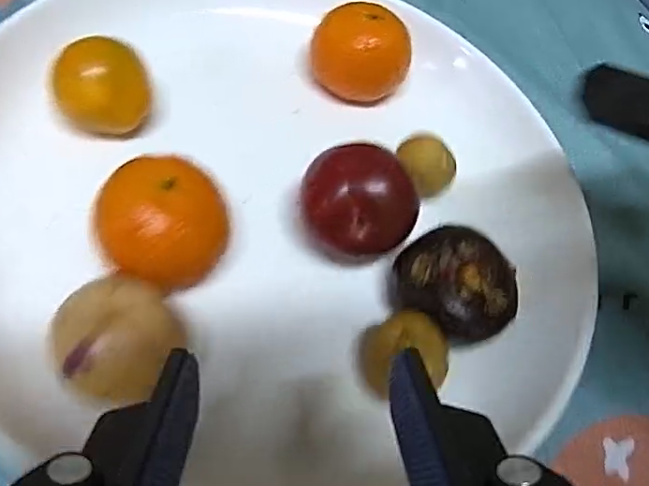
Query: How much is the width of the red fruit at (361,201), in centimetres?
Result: Around 3.8 cm.
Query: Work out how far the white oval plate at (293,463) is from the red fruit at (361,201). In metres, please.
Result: Around 0.086 m.
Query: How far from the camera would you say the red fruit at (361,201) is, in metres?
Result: Around 0.187 m.
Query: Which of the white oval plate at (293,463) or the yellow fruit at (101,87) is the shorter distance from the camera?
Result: The white oval plate.
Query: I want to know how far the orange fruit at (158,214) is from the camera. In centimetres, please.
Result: Around 16.8 cm.
